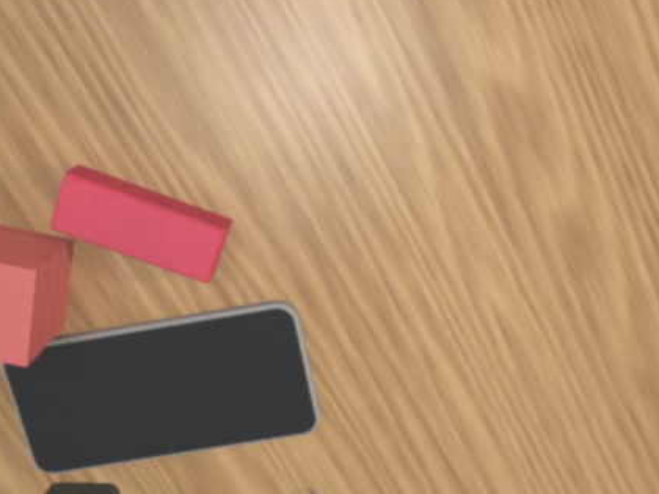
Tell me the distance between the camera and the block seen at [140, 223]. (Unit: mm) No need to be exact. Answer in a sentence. Along the camera's viewing axis, the block seen at [140, 223] is 400 mm out.
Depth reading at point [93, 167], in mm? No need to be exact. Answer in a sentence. As far as I can tell, point [93, 167] is 415 mm from the camera.
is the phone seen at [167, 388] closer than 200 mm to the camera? No
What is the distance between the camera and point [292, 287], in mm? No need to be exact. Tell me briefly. The picture puts point [292, 287] at a depth of 427 mm.
